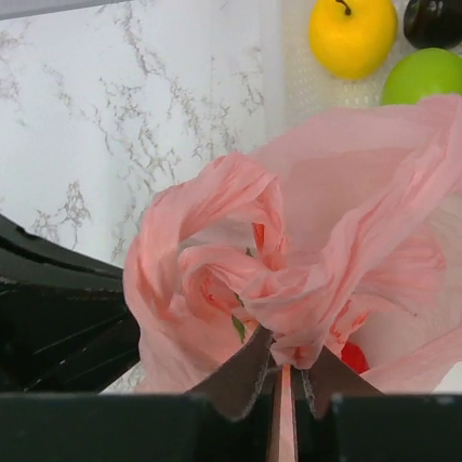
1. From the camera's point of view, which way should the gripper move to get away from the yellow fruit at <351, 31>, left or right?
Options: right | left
left
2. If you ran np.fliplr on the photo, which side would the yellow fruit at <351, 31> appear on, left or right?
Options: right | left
left
